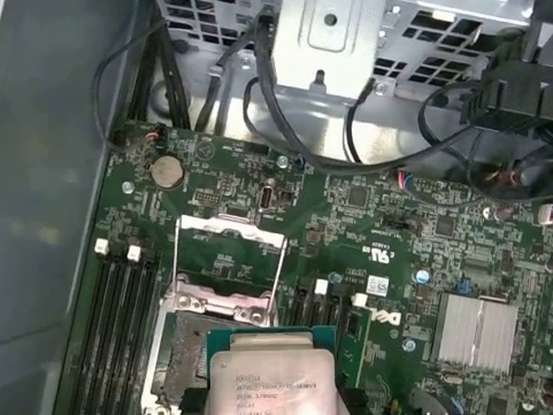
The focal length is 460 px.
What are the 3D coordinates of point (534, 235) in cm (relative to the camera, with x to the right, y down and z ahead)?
(16.4, 1.8, 30.0)

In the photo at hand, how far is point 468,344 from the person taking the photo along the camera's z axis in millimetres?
279

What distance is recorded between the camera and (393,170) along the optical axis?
11.74 inches

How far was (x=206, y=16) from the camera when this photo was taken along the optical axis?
276 millimetres

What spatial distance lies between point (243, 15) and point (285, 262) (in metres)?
0.150

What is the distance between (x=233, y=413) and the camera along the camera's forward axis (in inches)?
5.92

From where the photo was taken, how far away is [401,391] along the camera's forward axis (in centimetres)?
28.4

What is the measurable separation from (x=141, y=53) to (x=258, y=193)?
0.128m

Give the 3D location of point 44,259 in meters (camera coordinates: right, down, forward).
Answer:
(-0.122, 0.027, 0.231)

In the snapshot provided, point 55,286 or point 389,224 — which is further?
point 389,224

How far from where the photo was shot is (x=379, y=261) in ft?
0.962

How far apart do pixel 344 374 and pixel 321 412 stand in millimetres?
118

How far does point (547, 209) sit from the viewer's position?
29.6cm

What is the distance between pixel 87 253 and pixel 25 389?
0.284ft

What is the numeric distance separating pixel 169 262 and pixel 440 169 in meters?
0.189

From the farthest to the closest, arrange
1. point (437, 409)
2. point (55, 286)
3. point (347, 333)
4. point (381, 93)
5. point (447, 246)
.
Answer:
point (381, 93) → point (447, 246) → point (347, 333) → point (55, 286) → point (437, 409)

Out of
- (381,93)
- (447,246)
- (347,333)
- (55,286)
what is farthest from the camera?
(381,93)

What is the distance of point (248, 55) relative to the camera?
0.312 metres

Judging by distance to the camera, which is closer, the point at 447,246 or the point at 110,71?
the point at 110,71

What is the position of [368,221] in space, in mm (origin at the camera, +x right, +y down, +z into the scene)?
(58, 9, 296)

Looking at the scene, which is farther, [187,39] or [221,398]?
[187,39]

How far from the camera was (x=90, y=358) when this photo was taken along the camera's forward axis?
0.905 ft

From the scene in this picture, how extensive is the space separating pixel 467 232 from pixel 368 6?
0.509 ft
